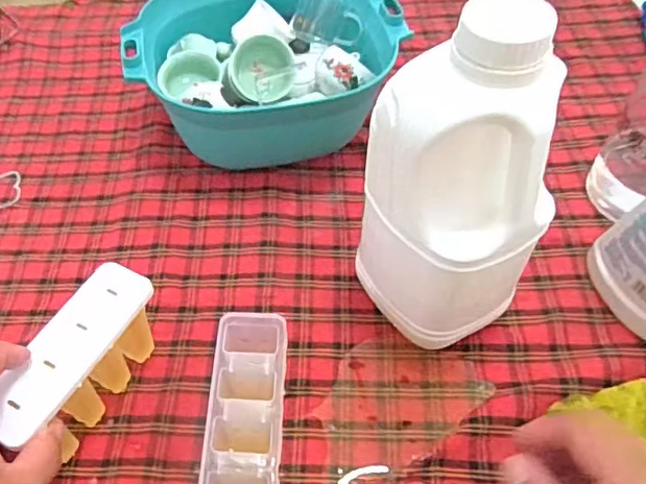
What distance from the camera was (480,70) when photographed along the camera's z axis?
1.082 ft

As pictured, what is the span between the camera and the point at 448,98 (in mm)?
340

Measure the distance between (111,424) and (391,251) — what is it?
252 mm

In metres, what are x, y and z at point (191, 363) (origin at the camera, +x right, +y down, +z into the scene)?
(-0.110, 0.100, 0.478)

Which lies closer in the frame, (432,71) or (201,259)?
(432,71)

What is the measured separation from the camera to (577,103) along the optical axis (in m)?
0.70

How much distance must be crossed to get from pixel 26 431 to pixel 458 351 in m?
0.33

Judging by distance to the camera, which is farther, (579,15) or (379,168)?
(579,15)

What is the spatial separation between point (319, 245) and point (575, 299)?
0.714 feet

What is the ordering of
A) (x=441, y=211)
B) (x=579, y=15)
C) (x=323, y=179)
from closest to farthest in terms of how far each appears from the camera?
(x=441, y=211) → (x=323, y=179) → (x=579, y=15)

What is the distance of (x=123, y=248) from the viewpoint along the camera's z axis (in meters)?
0.55

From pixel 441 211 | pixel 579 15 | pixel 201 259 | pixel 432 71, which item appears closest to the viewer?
pixel 432 71

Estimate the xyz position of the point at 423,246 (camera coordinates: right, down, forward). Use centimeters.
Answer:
(6.2, 0.4, 40.0)

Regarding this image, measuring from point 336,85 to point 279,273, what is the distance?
0.19 m

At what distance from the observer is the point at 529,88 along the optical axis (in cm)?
33.3

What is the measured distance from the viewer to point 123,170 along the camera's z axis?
611 mm

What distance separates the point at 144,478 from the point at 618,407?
0.34 meters

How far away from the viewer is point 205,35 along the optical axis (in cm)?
62.8

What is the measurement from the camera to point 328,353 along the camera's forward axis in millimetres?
490

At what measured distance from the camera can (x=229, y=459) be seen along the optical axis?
35.3 centimetres

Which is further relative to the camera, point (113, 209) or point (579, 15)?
point (579, 15)

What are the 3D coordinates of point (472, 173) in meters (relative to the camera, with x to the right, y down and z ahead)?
(0.087, -0.040, 0.378)

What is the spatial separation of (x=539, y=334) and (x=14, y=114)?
0.60 metres
